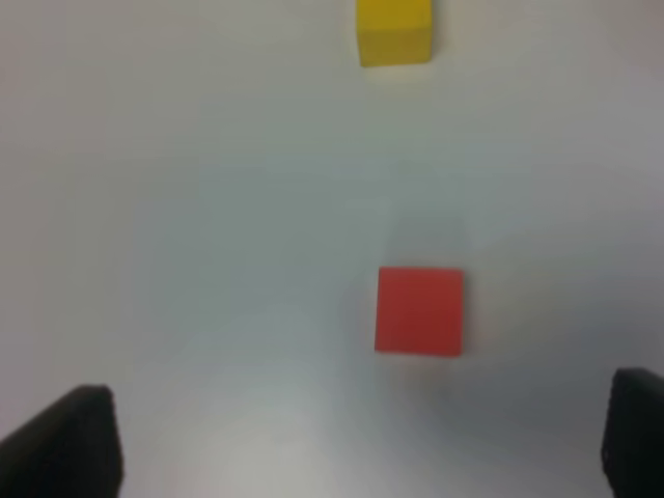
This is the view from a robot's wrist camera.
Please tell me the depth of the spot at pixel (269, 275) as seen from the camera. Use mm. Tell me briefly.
Somewhere near 314 millimeters.
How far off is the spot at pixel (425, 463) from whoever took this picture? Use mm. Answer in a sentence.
It's 289 millimeters away.
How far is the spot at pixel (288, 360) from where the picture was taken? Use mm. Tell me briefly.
About 303 millimeters.
